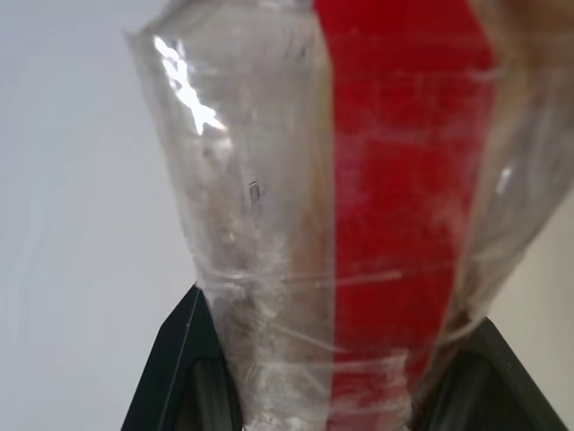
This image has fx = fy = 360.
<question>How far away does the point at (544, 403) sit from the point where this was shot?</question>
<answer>The camera is 6.2 centimeters from the point at (544, 403).</answer>
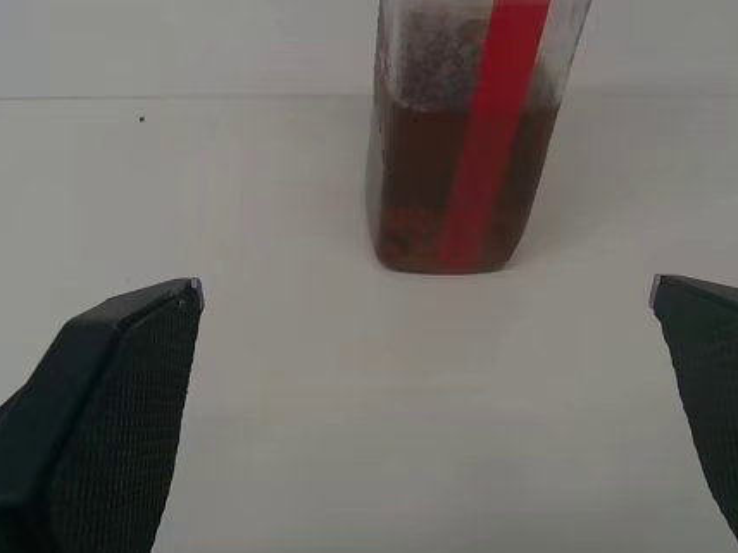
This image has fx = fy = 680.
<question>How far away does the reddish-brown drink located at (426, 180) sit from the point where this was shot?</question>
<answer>The camera is 17.2 centimeters from the reddish-brown drink located at (426, 180).</answer>
